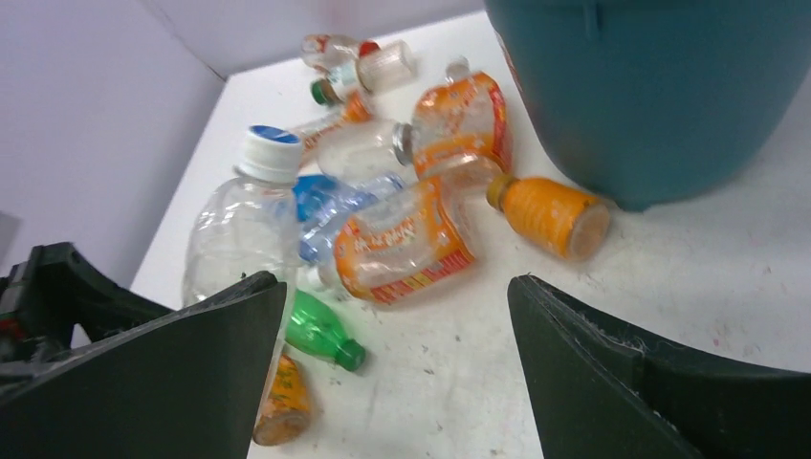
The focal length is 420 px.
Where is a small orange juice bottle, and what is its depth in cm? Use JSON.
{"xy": [556, 215], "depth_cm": 37.4}
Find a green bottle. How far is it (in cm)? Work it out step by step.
Position in the image: (319, 338)
Endpoints: (316, 354), (336, 314)
Apparent span = √((336 − 316)² + (354 − 314)²) = 45 px
Physical span ≈ 4.9 cm
Depth = focal length × physical span ÷ apparent span = 420 × 4.9 ÷ 45 = 45.7 cm
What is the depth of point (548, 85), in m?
0.285
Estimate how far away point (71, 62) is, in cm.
68.7
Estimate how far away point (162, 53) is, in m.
0.825
